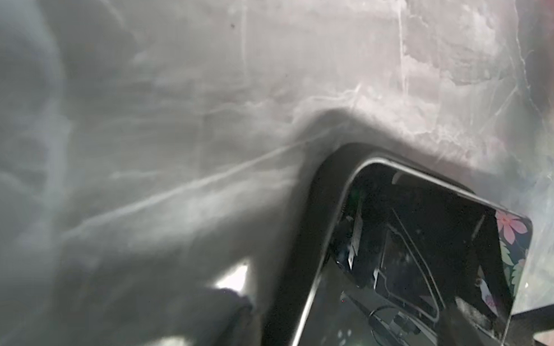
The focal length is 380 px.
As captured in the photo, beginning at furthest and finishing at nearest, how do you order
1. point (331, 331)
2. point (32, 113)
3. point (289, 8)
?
point (331, 331)
point (289, 8)
point (32, 113)

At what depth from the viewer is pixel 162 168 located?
84 mm

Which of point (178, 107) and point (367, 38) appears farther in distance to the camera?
point (367, 38)

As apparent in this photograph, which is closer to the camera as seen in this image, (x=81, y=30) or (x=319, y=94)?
(x=81, y=30)

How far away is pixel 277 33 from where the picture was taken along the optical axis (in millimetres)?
91

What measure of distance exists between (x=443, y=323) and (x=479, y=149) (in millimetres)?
109

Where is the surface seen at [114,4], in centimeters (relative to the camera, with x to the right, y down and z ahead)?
(-2.8, -2.9, 7.1)

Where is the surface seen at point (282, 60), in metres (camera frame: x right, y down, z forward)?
(0.002, -0.027, 0.093)

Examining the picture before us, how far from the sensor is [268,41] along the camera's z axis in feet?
0.295

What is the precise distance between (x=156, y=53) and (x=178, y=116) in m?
0.013

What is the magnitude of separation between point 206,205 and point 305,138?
0.030 meters

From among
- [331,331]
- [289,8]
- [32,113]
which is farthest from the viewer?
[331,331]

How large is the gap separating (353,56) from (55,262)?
8.1cm

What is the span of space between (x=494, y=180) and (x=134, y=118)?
0.598 ft

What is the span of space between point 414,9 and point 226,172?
0.083 meters

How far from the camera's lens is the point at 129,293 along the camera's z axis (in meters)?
0.087

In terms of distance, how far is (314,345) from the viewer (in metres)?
0.108

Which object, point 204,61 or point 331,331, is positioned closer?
point 204,61

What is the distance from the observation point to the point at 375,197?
110mm

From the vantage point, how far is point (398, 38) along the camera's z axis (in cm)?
11.7

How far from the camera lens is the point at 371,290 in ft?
0.380

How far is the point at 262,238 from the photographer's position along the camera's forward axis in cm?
10.3

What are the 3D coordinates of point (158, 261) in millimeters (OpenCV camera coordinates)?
(-23, 16, 89)
